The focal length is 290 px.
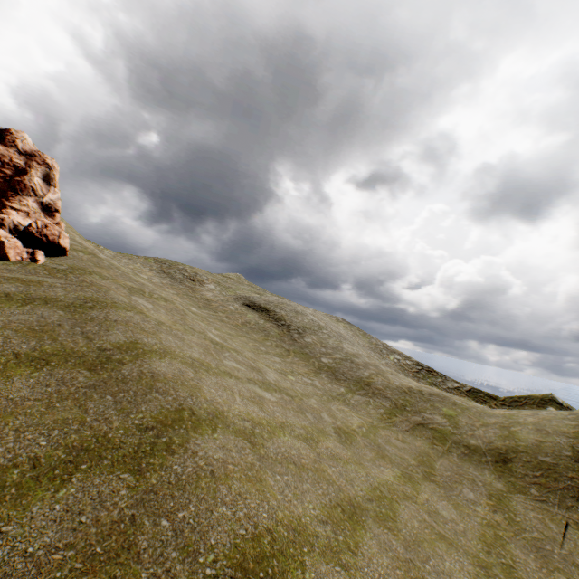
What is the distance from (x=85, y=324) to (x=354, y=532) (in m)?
9.42

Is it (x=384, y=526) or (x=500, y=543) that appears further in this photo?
(x=500, y=543)

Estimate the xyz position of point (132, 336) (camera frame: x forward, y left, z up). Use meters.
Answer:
(9.27, 5.03, -1.49)

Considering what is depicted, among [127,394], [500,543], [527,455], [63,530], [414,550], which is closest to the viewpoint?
[63,530]

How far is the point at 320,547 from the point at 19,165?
2035cm

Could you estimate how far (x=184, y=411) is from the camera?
706 cm

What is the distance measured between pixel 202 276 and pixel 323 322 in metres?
18.1

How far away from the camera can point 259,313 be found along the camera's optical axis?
32594 millimetres

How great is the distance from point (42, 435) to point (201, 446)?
2.92 metres

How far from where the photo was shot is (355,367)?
2444 centimetres

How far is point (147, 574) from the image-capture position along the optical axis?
410 centimetres

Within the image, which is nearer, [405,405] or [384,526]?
[384,526]

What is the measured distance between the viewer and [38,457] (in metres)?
5.01

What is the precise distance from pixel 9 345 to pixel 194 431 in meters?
5.03

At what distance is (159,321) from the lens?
12.0 metres

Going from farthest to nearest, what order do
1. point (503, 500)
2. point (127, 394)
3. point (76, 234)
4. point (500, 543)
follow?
1. point (76, 234)
2. point (503, 500)
3. point (500, 543)
4. point (127, 394)

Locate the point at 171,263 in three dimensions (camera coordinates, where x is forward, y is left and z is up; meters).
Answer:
(42.78, 17.45, 3.81)

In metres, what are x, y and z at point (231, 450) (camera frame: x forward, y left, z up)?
(6.80, 1.37, -3.80)

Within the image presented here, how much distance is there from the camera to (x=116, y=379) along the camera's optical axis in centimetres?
725

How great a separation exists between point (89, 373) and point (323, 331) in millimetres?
26952

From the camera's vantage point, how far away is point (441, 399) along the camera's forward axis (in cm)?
2120

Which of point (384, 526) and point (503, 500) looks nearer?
point (384, 526)

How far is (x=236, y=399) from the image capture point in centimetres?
961
